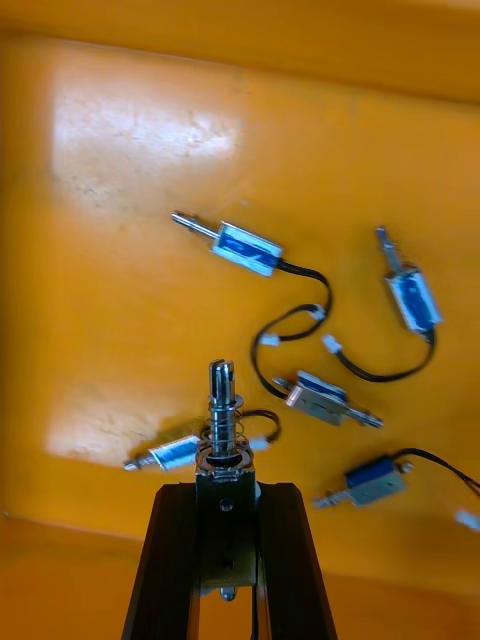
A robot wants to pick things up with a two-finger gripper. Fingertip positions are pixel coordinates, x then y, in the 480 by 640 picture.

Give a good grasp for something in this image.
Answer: [[238, 286], [270, 214]]

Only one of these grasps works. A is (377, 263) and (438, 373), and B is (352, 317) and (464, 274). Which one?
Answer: B

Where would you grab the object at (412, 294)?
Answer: [[371, 313], [444, 280]]

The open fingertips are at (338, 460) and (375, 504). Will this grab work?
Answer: Yes

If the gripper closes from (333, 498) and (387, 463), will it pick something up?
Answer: No

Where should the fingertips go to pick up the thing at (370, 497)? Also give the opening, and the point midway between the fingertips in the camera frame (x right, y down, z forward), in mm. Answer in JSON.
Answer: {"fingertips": [[342, 458], [376, 503]], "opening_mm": 36, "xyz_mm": [72, 96, 218]}

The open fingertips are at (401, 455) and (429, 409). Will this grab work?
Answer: No

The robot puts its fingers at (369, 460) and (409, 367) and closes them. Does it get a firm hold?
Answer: No

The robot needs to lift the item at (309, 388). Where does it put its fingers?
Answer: [[302, 424], [332, 364]]

